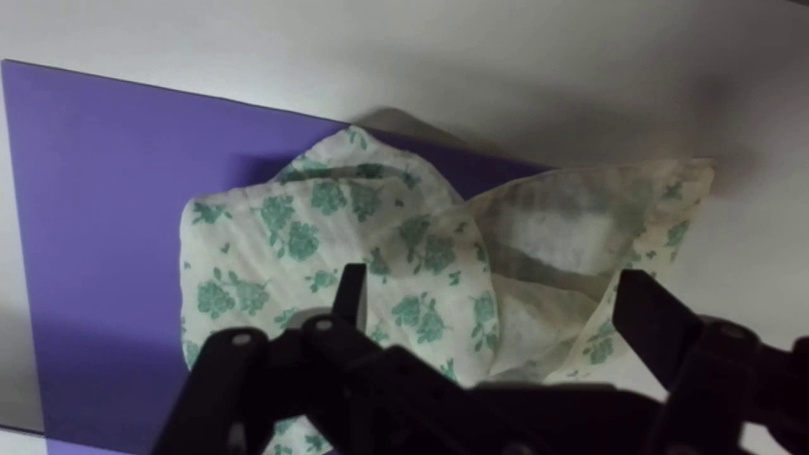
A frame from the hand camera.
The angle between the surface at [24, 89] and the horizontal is 0 degrees.
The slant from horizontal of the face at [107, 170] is 0 degrees.
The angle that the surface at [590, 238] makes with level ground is 8 degrees.
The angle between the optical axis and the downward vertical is 21 degrees.
